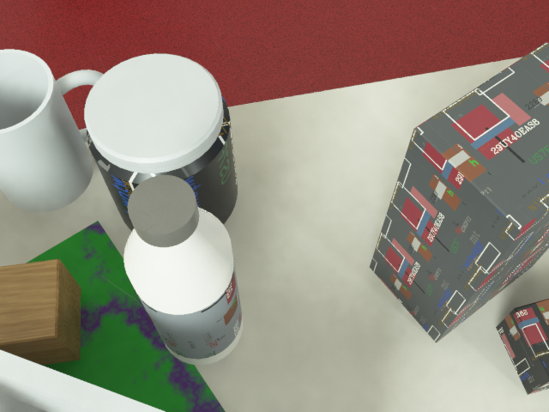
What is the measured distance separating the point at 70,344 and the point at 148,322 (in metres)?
0.053

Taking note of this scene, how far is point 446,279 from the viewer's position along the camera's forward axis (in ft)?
1.148

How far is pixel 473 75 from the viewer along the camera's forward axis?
52.3 cm

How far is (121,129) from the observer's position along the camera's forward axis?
36.2 centimetres

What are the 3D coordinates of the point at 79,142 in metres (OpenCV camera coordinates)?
(-0.140, -0.045, 0.445)

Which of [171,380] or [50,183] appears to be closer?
[171,380]

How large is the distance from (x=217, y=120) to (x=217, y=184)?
0.050m

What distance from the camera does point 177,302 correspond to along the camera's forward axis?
11.95 inches

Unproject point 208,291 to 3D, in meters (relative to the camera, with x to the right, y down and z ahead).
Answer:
(-0.033, 0.042, 0.306)

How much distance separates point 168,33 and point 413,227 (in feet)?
4.763

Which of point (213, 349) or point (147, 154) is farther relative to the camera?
point (213, 349)

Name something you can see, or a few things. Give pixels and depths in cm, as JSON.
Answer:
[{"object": "mug", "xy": [44, 140], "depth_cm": 40.1}, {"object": "bottle", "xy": [183, 270], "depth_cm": 29.2}, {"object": "block", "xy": [40, 312], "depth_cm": 36.9}, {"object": "box", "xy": [471, 199], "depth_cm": 28.6}]

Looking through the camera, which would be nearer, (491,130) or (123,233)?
(491,130)

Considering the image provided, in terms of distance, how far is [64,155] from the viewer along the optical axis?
1.401ft

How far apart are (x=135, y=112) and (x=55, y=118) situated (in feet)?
0.222

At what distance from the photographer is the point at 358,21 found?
1690 millimetres

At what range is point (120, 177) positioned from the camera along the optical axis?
1.210 ft

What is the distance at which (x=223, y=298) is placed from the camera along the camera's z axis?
1.078ft
